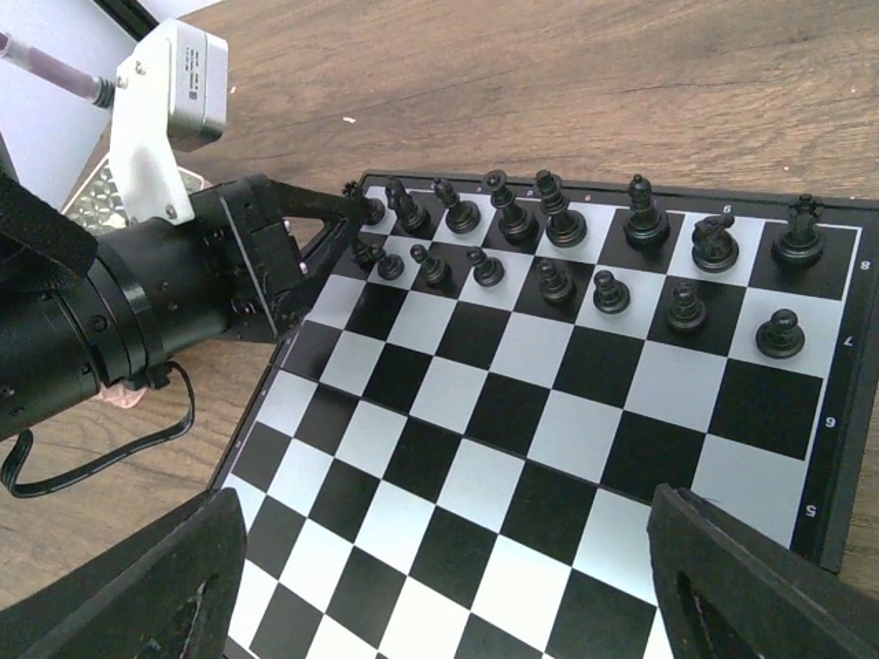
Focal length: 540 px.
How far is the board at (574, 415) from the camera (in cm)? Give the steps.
Real size ≈ 28.8 cm
Endpoints: (246, 415), (868, 415)
Size in the image = 868 − 246 = 622 px
Depth = focal length × real size ÷ size in the image = 540 × 28.8 ÷ 622 = 25.0 cm
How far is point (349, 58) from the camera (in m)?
0.452
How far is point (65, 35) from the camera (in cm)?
64.6
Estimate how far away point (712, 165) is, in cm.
26.3
